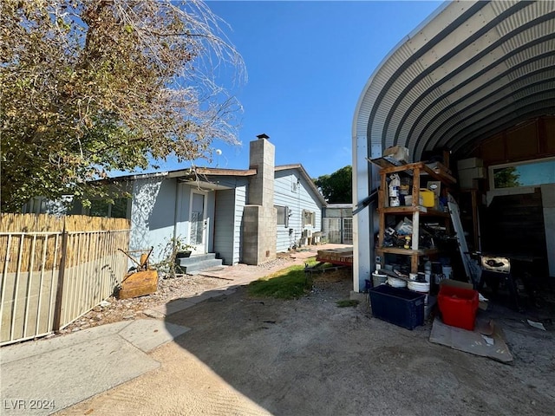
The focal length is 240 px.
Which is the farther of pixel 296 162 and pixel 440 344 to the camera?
pixel 296 162

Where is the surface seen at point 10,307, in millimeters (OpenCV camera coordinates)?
(-3230, 1203, 2859)

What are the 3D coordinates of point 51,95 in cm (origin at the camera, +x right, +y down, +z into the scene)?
(-312, -155, 326)

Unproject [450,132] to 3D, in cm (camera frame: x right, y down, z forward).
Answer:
(425, -186, 580)

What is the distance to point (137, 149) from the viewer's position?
5.08m

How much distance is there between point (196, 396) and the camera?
2.04m

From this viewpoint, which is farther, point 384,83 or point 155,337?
point 384,83

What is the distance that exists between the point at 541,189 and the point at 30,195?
37.8ft

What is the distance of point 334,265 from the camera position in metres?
7.05

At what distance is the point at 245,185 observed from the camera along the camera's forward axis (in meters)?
8.91

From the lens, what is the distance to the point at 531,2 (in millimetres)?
2783

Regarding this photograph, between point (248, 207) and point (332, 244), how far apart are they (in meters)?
8.04

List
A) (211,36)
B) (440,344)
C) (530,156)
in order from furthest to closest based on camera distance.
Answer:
(530,156) → (211,36) → (440,344)

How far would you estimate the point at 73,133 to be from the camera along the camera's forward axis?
349cm

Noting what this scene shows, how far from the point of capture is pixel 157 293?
517 cm

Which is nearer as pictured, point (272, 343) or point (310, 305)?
point (272, 343)

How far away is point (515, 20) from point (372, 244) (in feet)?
11.7

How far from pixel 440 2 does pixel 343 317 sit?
467 centimetres

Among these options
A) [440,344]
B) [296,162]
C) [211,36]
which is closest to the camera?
[440,344]

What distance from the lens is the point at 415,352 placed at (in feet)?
8.57

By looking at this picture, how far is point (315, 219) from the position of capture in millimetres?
15398

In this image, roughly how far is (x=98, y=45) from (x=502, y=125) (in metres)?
8.64

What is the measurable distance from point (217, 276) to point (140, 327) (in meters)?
3.22
